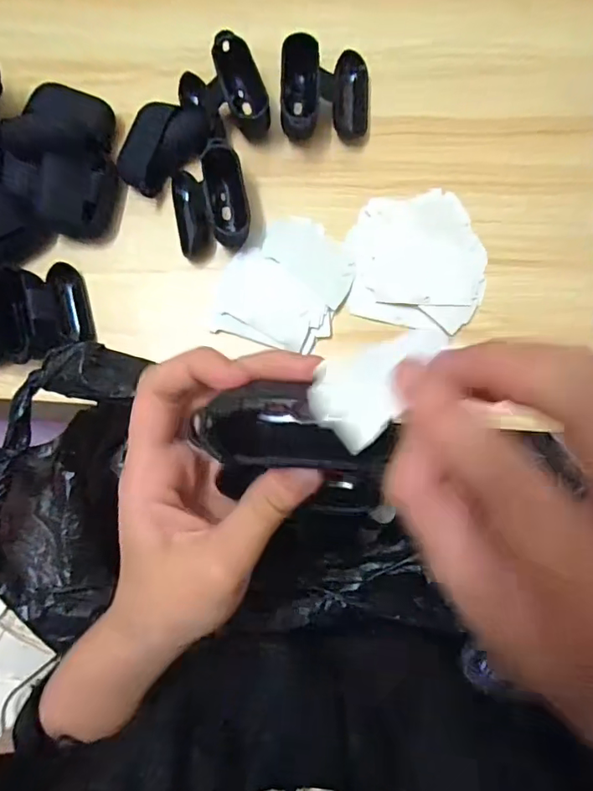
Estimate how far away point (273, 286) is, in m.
0.362
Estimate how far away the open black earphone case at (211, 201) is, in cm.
36.1
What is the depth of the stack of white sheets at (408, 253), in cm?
36.3
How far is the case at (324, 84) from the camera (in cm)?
37.5
